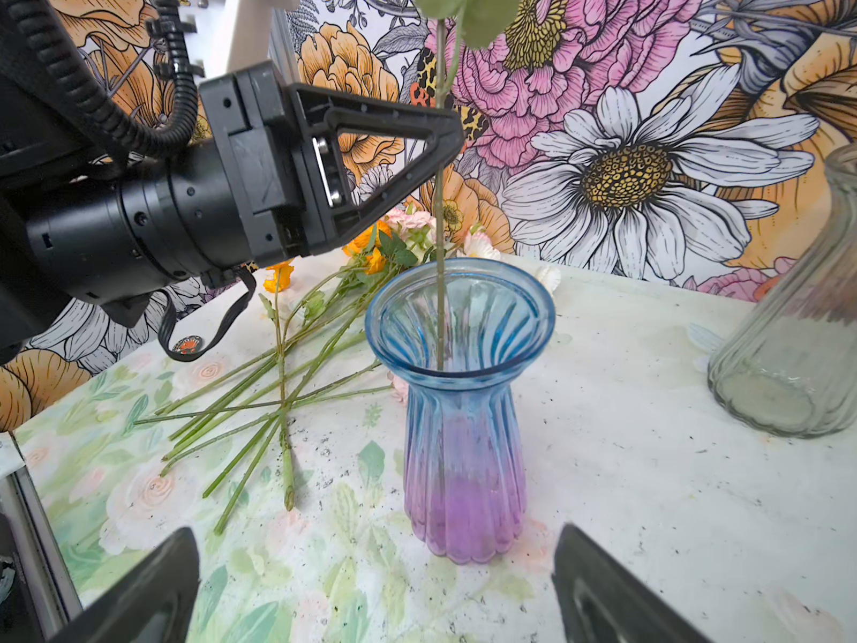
From the hand's current position, the vase near (462,461) is to the right.
To be level with the vase near (462,461), the gripper must still advance 0.110 m.
